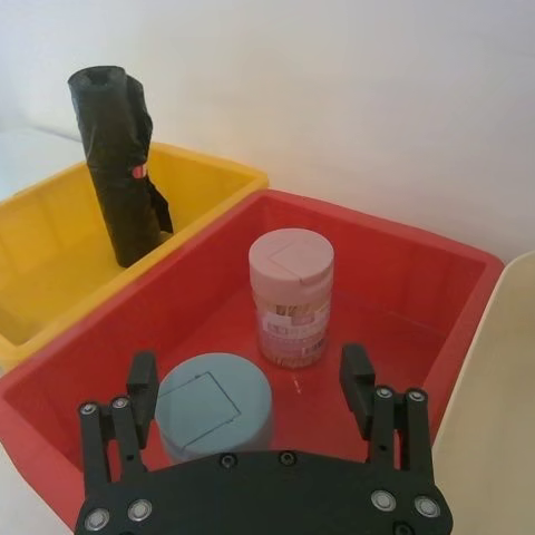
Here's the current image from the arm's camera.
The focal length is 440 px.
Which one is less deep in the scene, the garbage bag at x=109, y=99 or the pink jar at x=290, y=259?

The pink jar

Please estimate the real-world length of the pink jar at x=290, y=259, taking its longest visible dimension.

9cm

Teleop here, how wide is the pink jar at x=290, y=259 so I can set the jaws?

4cm

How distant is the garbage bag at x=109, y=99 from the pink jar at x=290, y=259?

17cm

